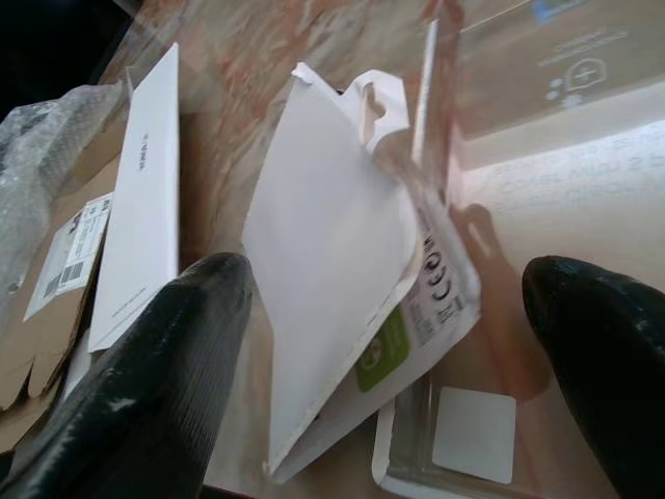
Q: What distance separates pixel (216, 97) from the camera in m? Round it.
A: 0.30 meters.
Q: Out of pixel (524, 262) and pixel (427, 231), which is closer in?
A: Pixel (427, 231).
Q: Along the viewing direction, how far away is pixel (547, 204) in m? Round it.
A: 0.12 meters.
Q: What depth would a depth sensor at the camera report for pixel (207, 27) in m? Round it.
A: 0.38 meters.
Q: Tell me the distance between the camera and pixel (311, 442). Give it in m. Round it.
A: 0.11 meters.
